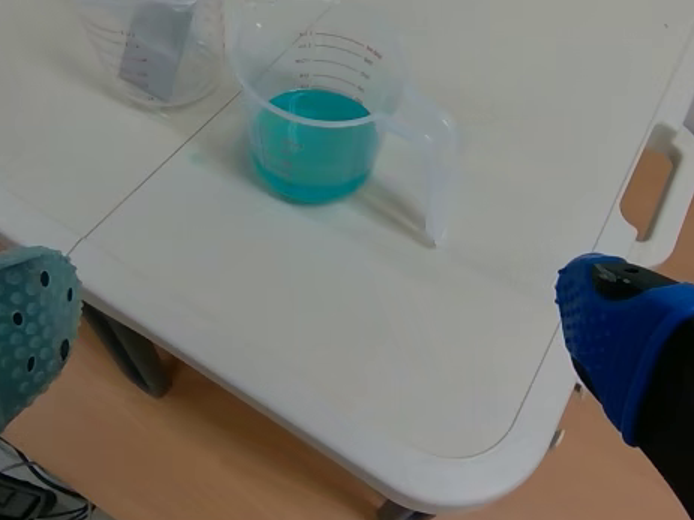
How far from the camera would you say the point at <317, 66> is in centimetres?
About 34.8 cm.
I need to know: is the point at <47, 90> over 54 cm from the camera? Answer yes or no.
No.
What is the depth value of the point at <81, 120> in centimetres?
About 37.5 cm.
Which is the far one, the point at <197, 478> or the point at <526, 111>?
The point at <197, 478>.
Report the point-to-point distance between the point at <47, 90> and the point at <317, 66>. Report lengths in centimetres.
About 18.0 cm.
